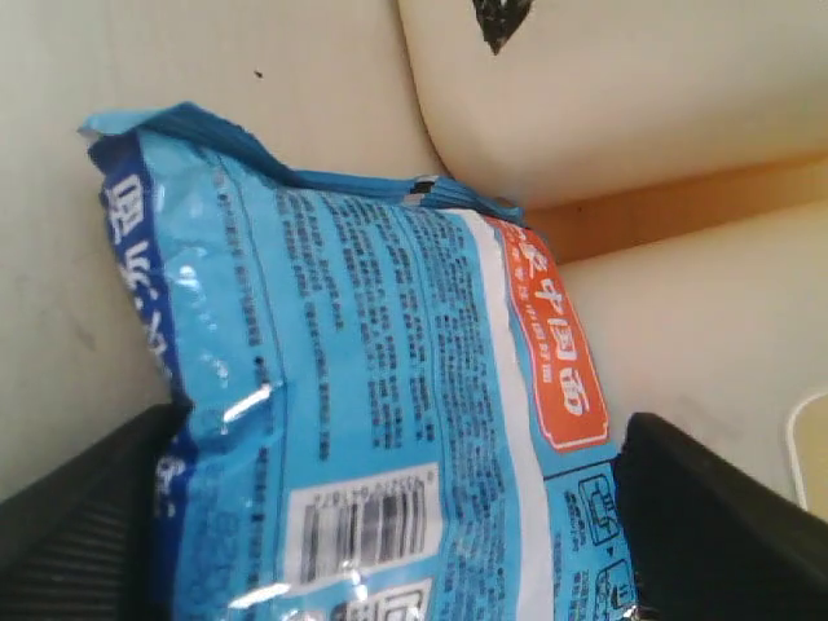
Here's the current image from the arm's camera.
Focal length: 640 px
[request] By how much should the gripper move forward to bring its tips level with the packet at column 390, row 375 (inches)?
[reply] 0.2in more.
